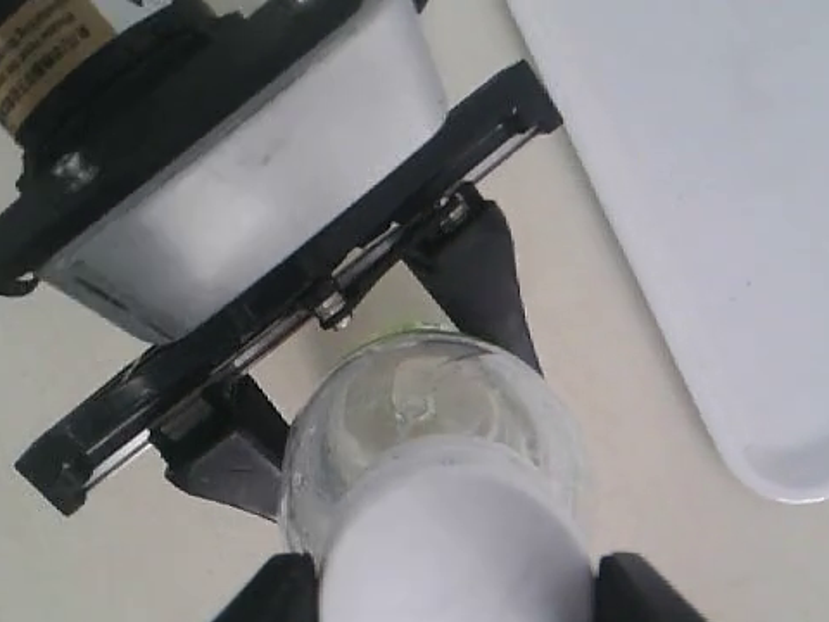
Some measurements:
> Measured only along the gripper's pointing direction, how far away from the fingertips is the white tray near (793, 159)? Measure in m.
0.251
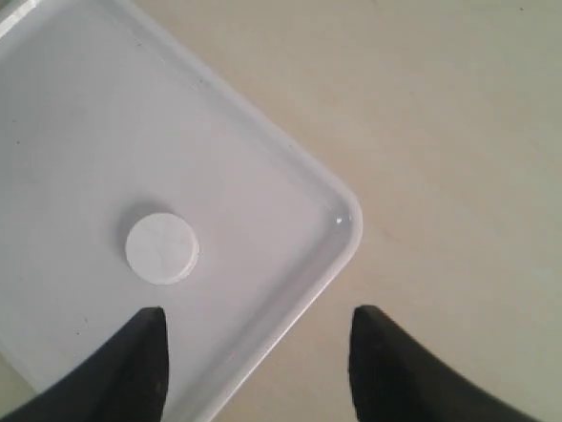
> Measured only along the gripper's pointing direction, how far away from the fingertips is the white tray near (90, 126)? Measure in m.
0.190
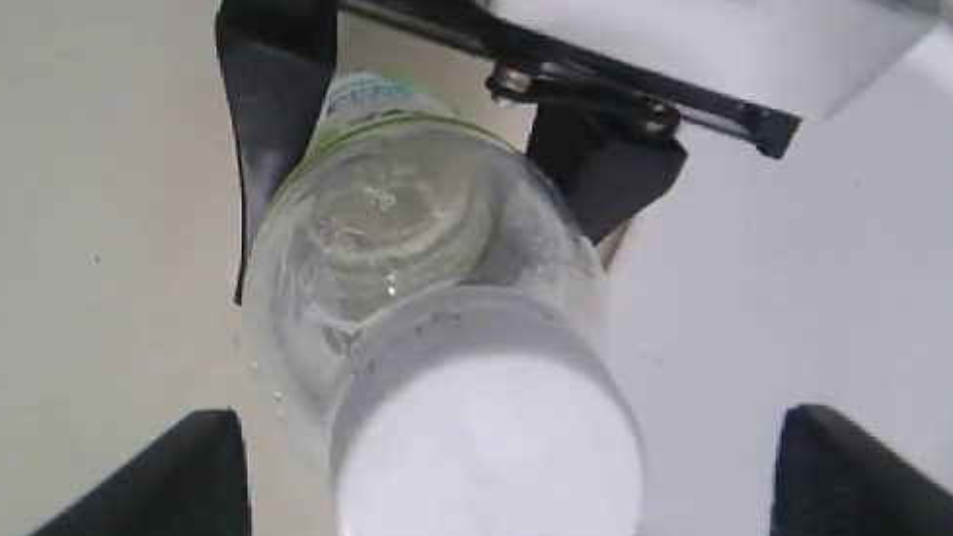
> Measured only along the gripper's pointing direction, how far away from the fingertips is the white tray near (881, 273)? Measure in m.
0.272
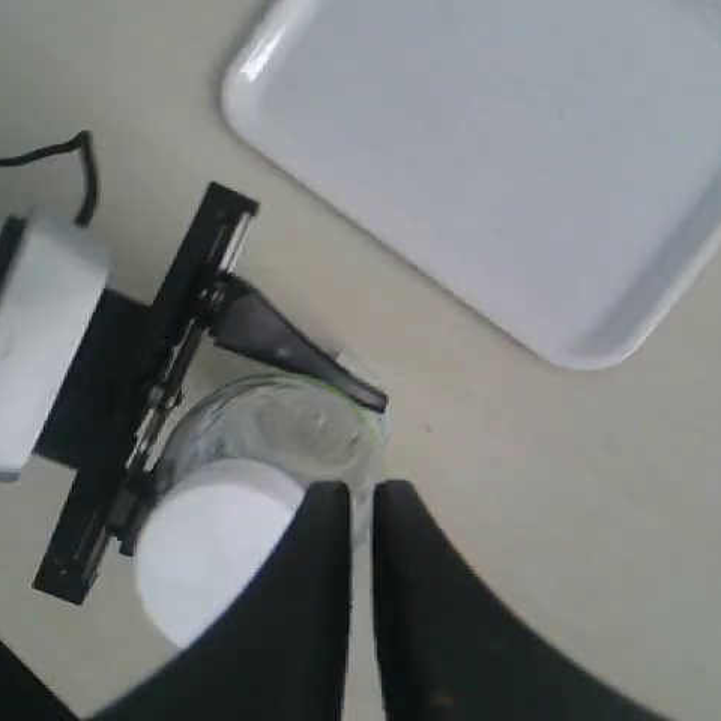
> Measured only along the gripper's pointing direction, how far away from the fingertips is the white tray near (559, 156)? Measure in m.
0.285
